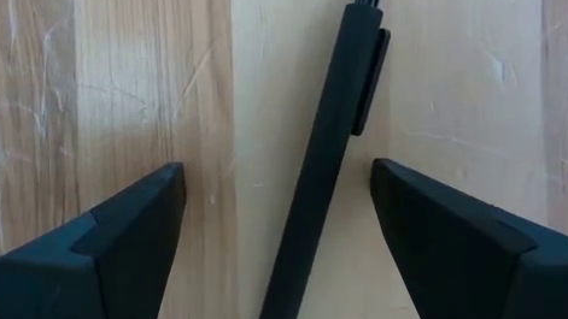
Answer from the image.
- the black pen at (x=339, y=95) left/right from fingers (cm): right: 1.6
